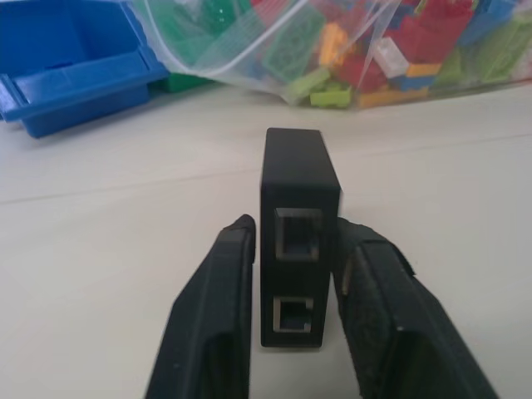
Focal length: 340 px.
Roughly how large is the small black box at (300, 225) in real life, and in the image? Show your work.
Physical size ~ 7.1 cm
Edge pixels: (300, 129), (300, 347)
Apparent size = 347 - 129 = 218 px
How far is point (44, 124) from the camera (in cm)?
25.4
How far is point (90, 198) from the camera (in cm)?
18.7
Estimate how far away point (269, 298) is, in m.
0.10
